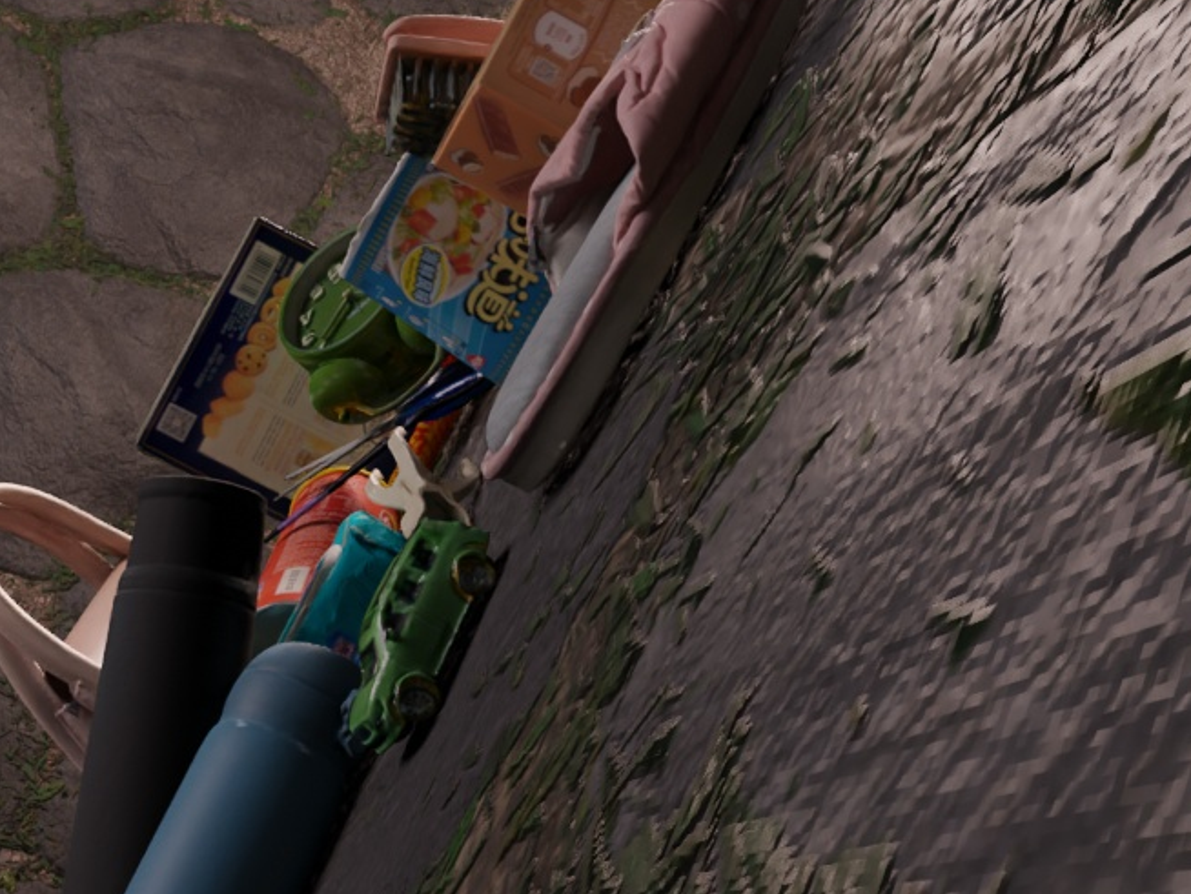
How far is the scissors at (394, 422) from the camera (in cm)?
99.0
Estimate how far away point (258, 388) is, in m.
1.120
